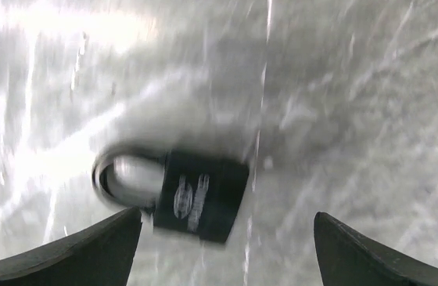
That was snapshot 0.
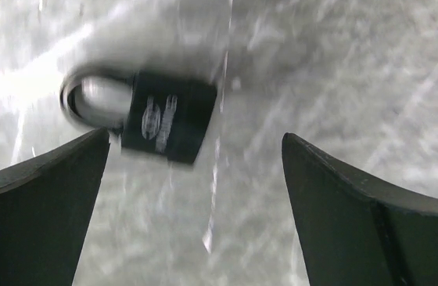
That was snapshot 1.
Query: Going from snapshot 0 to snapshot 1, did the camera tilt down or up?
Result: down
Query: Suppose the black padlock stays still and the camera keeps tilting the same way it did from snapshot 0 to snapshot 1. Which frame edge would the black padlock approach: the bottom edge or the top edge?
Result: the top edge
